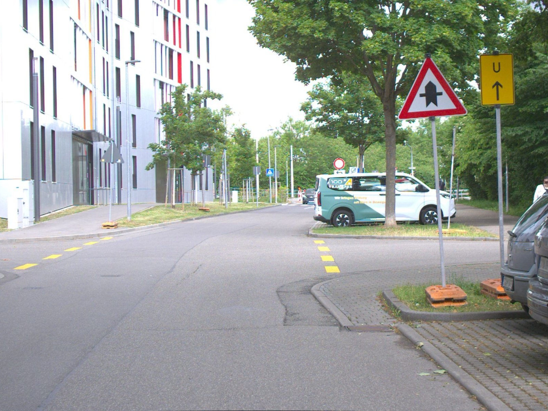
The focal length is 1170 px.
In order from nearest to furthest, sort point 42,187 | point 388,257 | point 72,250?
point 388,257, point 72,250, point 42,187

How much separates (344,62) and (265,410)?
2950cm

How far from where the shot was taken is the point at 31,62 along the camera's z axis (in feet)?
141

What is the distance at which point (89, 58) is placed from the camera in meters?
60.0

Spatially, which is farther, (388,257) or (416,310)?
(388,257)

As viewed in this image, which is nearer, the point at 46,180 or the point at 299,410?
the point at 299,410

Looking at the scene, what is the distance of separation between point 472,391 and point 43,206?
33889mm

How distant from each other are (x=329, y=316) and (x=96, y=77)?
1963 inches

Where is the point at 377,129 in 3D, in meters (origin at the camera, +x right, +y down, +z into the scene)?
(5.48, -4.00, 62.20)

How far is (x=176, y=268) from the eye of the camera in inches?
888

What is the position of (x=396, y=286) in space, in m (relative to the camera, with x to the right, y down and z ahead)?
(1.83, 1.21, 17.59)

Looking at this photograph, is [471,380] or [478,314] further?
[478,314]

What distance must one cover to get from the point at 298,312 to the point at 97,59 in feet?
166

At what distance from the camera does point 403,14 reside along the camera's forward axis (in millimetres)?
33154

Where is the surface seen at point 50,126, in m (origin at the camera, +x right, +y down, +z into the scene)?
(-8.23, -2.87, 43.01)

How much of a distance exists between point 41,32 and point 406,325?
34.5 metres

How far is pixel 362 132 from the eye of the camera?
201ft

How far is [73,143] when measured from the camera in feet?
174

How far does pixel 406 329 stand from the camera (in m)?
12.7

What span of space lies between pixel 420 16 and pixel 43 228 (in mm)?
14164

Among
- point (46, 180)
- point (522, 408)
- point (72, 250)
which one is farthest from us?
point (46, 180)

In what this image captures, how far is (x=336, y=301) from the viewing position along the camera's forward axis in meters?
15.7

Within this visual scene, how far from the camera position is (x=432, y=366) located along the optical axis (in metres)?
10.2
